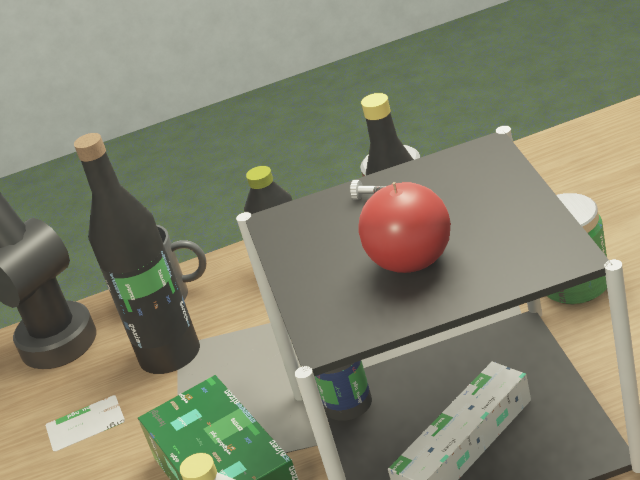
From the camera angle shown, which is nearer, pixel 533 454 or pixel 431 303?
pixel 431 303

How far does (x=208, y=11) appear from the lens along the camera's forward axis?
3838mm

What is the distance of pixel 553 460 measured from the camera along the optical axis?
4.144ft

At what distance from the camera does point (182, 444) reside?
52.17 inches

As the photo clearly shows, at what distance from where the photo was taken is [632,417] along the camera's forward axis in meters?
1.20

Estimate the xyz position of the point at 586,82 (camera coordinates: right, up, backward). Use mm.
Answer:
(731, 432, -3576)

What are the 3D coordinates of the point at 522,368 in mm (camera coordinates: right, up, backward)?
(214, -136, -1381)

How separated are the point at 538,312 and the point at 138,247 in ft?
1.47

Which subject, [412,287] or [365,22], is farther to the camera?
[365,22]

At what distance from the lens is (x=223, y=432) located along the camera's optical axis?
1.32 metres

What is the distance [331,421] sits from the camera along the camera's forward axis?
1.38m

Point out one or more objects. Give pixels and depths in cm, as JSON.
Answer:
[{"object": "bottle", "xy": [136, 267], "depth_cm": 144.4}]

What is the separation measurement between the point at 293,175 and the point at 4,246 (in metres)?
2.04

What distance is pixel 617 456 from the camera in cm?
124.8

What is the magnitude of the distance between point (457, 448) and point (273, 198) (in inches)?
17.22

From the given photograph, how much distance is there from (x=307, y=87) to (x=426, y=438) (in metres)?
2.74

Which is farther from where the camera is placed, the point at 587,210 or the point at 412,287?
the point at 587,210

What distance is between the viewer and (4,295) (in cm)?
154.2
